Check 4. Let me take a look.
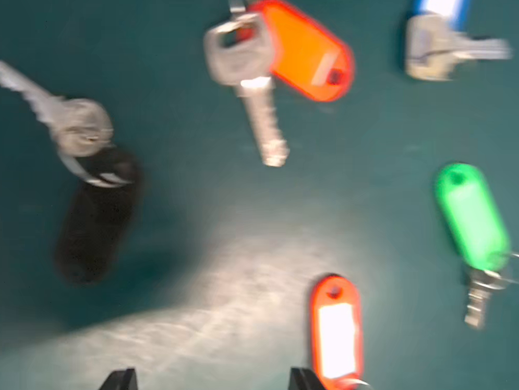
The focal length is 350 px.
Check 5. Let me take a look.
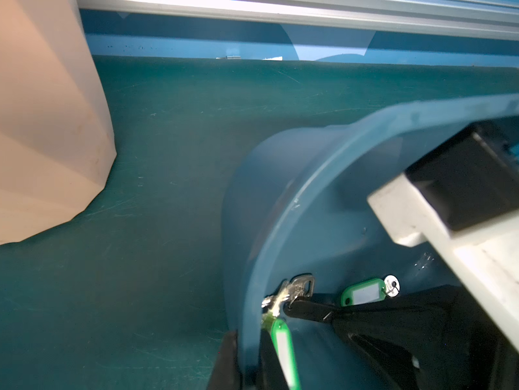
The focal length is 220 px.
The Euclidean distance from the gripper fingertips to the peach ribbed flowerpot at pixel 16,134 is 14.0 cm.
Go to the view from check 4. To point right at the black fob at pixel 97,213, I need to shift 4.1 cm to the left and 1.8 cm up.
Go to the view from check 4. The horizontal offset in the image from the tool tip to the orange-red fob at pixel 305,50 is 3.4 cm to the right.
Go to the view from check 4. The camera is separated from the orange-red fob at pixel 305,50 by 13.2 cm.
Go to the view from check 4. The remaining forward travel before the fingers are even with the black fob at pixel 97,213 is 4.1 cm.
